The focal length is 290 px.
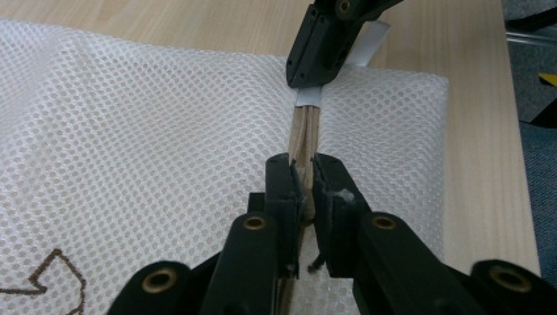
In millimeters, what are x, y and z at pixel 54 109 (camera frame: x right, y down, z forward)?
(-120, -26, 152)

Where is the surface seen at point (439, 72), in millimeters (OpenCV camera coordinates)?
(93, -49, 164)

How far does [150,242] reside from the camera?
12.6 cm

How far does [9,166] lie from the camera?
0.458ft

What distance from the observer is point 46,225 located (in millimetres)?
129

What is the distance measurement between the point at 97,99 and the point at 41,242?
0.251ft

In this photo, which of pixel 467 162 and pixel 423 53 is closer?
pixel 467 162

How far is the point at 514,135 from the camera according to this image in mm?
148

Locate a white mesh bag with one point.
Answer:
(143, 131)

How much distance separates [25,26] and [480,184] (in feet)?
0.91

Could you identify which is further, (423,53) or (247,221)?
(423,53)

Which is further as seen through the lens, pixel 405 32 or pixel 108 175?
pixel 405 32

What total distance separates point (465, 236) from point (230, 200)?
0.11 meters

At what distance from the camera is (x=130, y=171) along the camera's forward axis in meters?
0.14

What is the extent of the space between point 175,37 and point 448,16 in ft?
0.57

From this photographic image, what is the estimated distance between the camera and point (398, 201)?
0.13 meters

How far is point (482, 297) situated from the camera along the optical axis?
53 mm

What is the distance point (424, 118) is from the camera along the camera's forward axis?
0.461 feet
